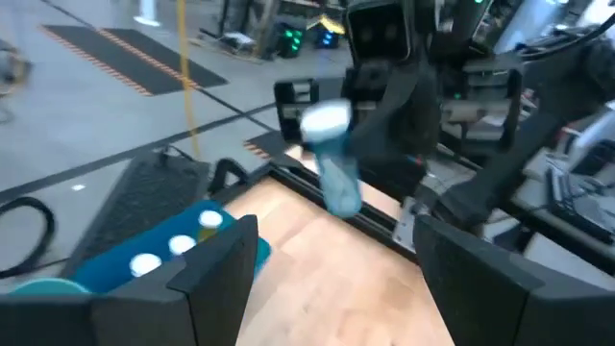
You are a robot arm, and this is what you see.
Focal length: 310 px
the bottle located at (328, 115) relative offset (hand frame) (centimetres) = left: 0.0, up: 2.8, forward: 7.7
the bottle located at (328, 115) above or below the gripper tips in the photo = above
